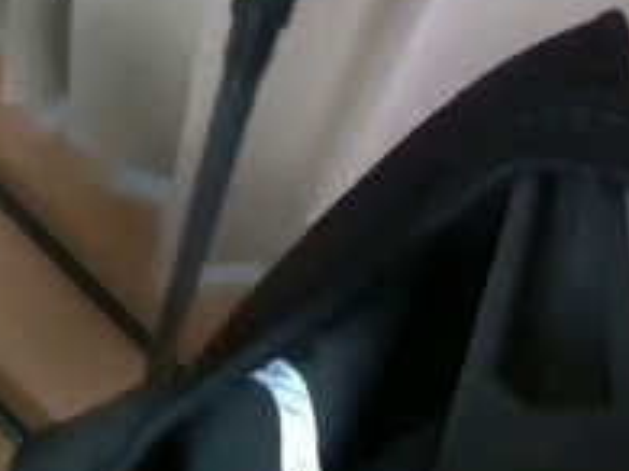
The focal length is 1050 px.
Nearer to camera: the point at column 53, row 401, or the point at column 337, row 14? the point at column 337, row 14
Nearer to camera: the point at column 279, row 214, or the point at column 272, row 101? the point at column 272, row 101
Nearer to camera: the point at column 333, row 127, or the point at column 37, row 230? the point at column 333, row 127
Tell me how far it is between the point at column 279, row 214 and the point at column 37, row 230. [inches] 12 in
How far would I have to move to get from the point at column 333, row 127 to the point at column 169, row 62 in a straight line? [inches] 9 in
